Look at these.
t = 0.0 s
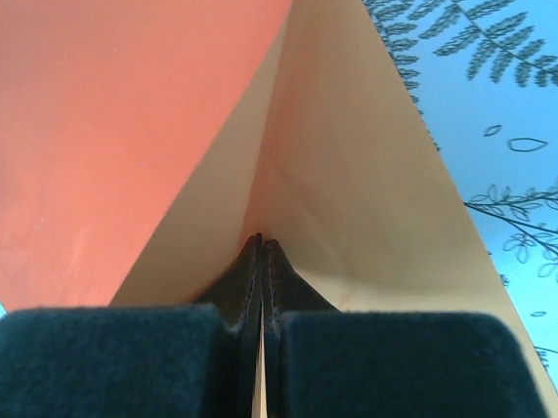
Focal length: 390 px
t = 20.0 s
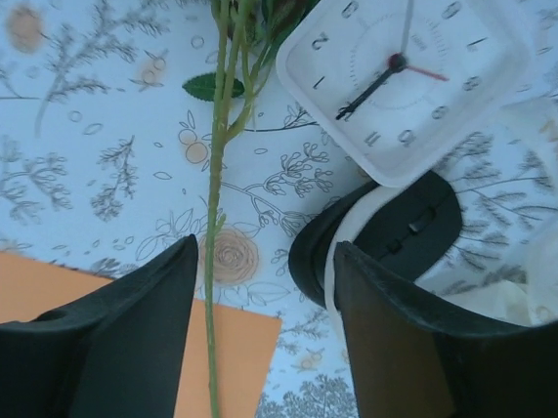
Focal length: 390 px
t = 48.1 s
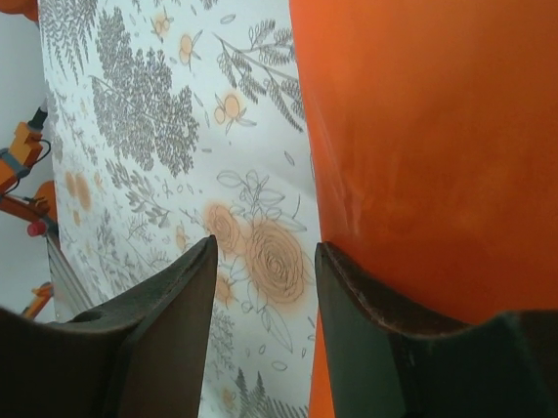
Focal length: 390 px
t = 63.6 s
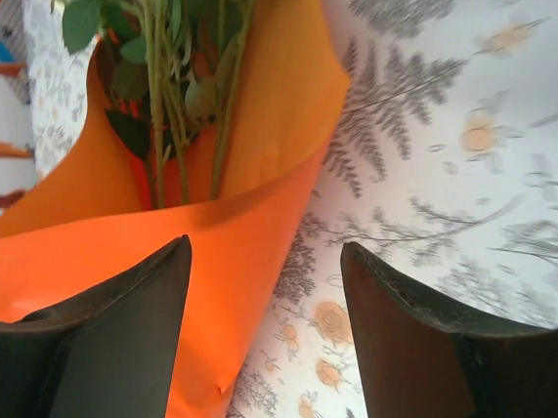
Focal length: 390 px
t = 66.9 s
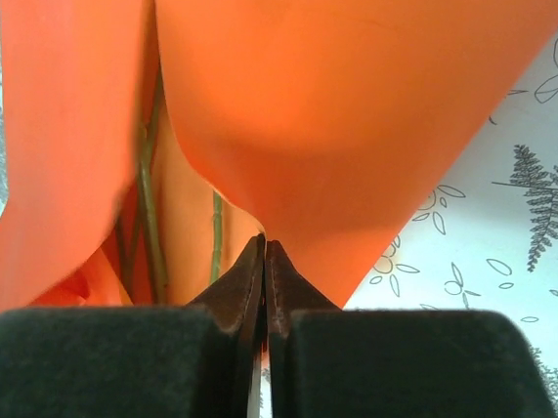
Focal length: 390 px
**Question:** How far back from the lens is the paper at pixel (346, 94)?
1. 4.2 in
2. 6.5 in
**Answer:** 2. 6.5 in

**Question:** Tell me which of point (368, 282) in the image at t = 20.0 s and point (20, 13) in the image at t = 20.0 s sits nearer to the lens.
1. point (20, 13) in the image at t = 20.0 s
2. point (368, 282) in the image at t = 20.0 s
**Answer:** 2. point (368, 282) in the image at t = 20.0 s

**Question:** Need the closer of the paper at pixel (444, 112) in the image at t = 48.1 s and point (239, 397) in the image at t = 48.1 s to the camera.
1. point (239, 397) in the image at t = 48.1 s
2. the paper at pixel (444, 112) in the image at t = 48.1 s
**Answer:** 2. the paper at pixel (444, 112) in the image at t = 48.1 s

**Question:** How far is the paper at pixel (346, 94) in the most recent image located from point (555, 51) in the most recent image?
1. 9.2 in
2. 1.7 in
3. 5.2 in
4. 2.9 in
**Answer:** 4. 2.9 in

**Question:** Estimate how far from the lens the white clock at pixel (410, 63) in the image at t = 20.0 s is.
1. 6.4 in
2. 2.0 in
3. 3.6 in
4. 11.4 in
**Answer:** 1. 6.4 in

